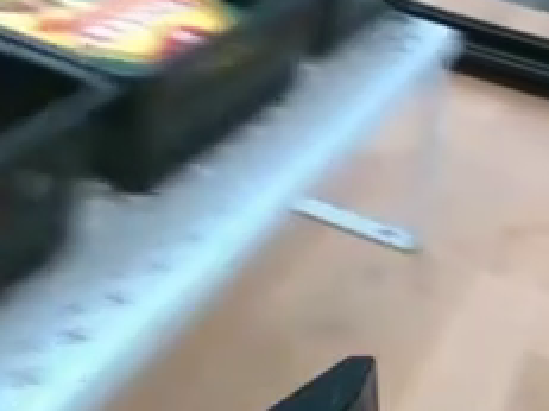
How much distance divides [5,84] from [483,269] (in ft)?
0.948

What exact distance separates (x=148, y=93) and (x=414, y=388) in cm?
20.8

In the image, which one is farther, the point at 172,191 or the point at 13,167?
the point at 172,191

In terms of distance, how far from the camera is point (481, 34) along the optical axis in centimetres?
66.5

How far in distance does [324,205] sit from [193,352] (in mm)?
137

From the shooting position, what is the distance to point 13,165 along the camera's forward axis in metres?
0.200

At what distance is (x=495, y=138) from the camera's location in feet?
1.816

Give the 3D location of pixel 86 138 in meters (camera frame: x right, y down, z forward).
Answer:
(-0.046, -0.017, 0.219)

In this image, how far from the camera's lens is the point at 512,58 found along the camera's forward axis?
2.053 ft

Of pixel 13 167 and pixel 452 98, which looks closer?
pixel 13 167

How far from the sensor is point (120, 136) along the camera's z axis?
244 millimetres

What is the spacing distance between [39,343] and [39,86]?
2.64 inches

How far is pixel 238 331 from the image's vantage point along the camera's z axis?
40.5cm

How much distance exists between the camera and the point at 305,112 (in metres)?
0.306

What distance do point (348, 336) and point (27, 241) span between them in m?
0.213

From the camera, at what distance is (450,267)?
439 millimetres

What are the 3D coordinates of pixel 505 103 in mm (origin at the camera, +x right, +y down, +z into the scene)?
(182, -83, 597)

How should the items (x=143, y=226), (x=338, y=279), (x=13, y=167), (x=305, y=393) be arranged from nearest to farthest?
1. (x=305, y=393)
2. (x=13, y=167)
3. (x=143, y=226)
4. (x=338, y=279)

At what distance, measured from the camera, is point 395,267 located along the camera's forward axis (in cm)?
44.0

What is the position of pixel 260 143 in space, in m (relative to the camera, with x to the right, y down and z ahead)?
(-0.003, -0.022, 0.287)

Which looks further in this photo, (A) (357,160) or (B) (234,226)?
(A) (357,160)

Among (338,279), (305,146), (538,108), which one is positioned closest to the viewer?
(305,146)

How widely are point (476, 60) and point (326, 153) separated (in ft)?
1.263
